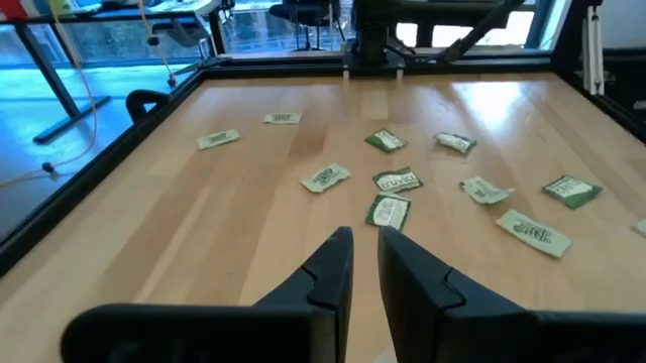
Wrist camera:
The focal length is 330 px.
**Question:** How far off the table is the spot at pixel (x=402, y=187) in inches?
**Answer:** 0.0 inches

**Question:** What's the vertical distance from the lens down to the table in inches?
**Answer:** 9.5 inches

